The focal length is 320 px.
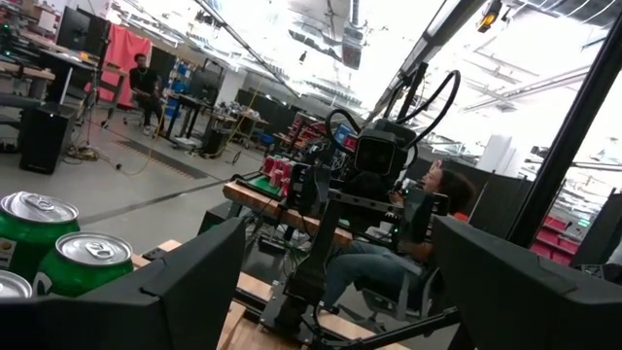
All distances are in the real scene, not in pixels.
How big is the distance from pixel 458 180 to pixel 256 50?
15.091 feet

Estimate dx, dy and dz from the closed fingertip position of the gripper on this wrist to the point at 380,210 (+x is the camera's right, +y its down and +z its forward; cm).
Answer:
(7.0, 2.0, 26.5)

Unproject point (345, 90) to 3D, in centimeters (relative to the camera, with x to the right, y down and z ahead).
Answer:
(56.0, -149.3, 542.5)

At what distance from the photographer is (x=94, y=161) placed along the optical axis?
357.1 cm

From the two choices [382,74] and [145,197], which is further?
[382,74]

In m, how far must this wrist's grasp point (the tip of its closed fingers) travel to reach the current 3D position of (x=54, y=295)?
0.239

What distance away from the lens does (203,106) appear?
5488 mm

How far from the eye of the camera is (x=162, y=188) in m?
3.594

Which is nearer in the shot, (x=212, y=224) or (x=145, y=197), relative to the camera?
(x=212, y=224)

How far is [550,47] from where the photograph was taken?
3.319m

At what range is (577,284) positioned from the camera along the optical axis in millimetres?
61

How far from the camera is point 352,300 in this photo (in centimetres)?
237.4

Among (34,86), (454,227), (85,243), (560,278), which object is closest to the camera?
(560,278)

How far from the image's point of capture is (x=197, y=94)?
216.73 inches

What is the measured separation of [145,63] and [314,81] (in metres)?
2.813

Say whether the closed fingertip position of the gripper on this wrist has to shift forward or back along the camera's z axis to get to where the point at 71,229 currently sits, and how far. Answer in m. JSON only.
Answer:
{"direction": "forward", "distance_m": 0.174}

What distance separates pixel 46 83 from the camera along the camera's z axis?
3.221m

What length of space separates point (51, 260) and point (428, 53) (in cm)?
301.5

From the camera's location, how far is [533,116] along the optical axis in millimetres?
4419

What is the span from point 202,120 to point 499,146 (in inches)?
196.78

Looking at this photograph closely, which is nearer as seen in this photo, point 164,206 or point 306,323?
point 306,323

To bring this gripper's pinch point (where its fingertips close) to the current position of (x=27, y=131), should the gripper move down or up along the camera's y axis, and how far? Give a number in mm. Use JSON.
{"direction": "up", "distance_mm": 422}

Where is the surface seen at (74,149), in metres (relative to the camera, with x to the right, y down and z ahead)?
(-2.717, -0.323, 3.547)

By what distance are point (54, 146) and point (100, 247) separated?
3.400 metres

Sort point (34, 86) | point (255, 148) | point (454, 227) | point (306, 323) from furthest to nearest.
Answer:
point (255, 148) > point (34, 86) > point (306, 323) > point (454, 227)

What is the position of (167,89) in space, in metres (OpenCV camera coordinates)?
(-2.439, -1.471, 5.256)

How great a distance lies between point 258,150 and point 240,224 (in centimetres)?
588.2
